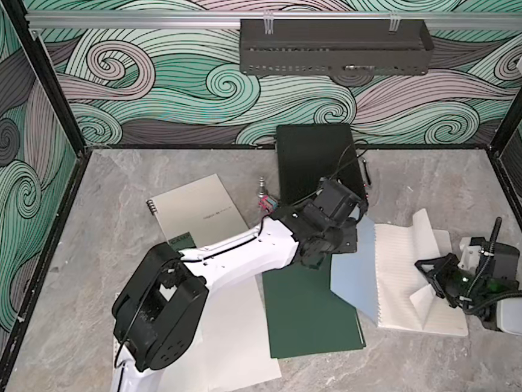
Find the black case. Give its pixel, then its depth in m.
(308, 153), 1.166 m
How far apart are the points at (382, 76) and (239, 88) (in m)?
0.370
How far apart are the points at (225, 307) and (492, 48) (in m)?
0.869
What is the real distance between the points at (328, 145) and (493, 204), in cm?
44.3
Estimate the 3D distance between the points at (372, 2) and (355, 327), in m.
0.698
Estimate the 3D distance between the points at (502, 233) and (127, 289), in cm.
89.8
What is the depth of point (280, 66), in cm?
105.8
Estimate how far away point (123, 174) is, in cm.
118.1
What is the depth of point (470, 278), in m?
0.823
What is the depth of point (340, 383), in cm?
83.7
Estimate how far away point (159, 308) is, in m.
0.532
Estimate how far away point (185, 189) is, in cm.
113.6
